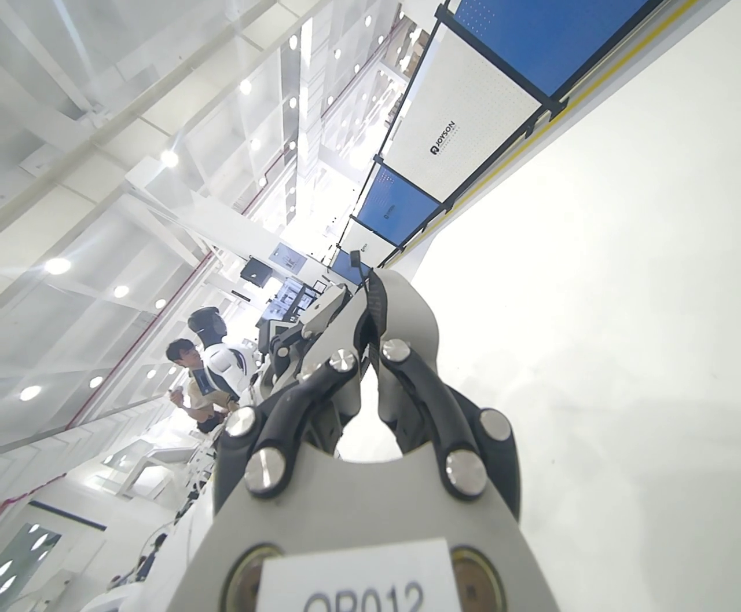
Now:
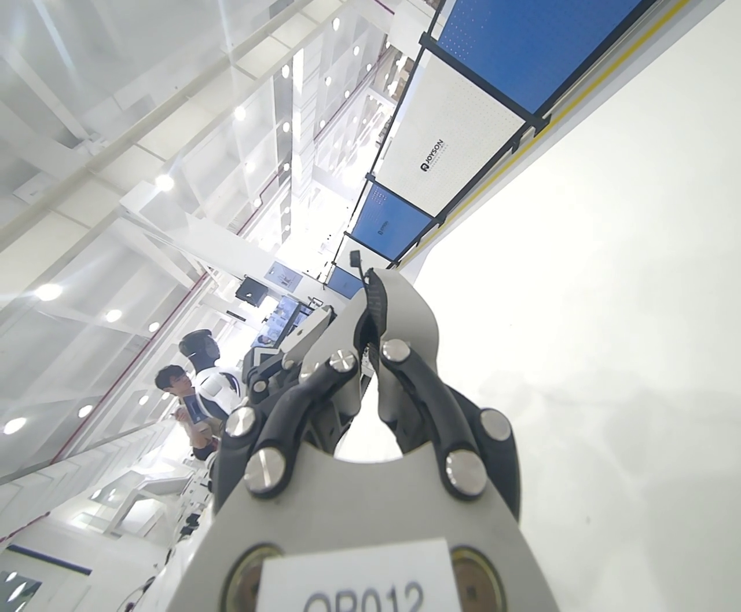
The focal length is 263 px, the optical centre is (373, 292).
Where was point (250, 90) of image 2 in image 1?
[256, 62]
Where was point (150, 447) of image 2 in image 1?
[158, 418]
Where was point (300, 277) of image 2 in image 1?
[305, 259]
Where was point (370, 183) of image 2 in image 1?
[378, 165]
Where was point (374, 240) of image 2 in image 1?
[380, 225]
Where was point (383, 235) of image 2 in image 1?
[389, 219]
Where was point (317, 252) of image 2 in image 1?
[322, 235]
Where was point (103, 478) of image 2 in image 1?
[114, 445]
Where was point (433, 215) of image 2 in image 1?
[440, 201]
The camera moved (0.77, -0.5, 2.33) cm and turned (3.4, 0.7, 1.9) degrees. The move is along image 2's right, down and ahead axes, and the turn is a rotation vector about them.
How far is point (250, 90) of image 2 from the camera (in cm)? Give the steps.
In image 1: (256, 62)
Lens distortion: small
Without the rotation = (256, 62) rotated by (-3.4, -0.7, -1.9) degrees = (251, 91)
Disparity in x = 251 - 250 = 1 px, too small to triangulate
Depth ≈ 515.0 cm
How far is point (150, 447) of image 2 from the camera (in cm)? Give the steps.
In image 1: (158, 418)
Lens distortion: too large to triangulate
Depth ≈ 590.6 cm
